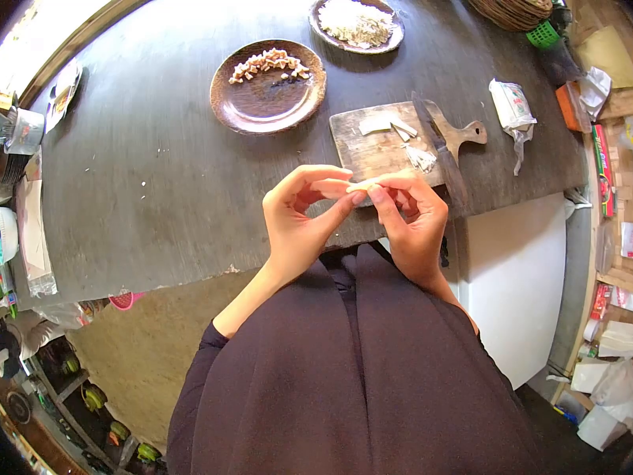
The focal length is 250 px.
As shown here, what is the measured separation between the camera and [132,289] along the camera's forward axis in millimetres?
399

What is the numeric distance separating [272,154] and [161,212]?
22.9 cm

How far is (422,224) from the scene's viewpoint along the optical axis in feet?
0.710

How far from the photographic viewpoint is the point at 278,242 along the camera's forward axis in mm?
237

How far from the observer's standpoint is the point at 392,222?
0.216 metres

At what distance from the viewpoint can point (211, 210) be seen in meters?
0.385

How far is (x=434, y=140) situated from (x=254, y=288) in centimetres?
37.2

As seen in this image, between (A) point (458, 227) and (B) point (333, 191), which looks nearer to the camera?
(B) point (333, 191)

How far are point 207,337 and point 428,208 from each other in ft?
1.137

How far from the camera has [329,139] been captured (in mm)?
380

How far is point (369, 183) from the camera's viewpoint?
220 millimetres

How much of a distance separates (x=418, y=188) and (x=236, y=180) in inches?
11.42

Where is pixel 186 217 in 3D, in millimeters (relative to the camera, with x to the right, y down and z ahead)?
(-226, -34, 384)

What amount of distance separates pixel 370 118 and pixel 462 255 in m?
0.426

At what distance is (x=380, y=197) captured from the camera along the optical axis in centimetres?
21.7

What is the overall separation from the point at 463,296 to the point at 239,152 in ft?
2.081

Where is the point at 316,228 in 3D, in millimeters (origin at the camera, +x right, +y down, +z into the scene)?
(0, -8, 225)

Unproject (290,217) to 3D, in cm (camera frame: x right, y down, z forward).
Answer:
(-2.4, -1.9, 22.3)

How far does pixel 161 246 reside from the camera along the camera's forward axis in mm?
388
